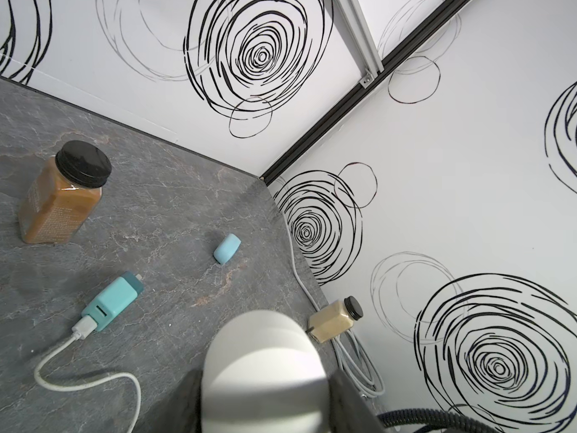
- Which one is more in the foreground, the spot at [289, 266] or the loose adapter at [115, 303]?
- The loose adapter at [115, 303].
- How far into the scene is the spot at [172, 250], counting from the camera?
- ~40.7 cm.
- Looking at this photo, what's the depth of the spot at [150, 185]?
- ~44.8 cm.
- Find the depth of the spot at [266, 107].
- ~69.3 cm.
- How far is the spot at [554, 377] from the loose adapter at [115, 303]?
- ~76.5 cm.
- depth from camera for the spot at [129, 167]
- ~43.3 cm.
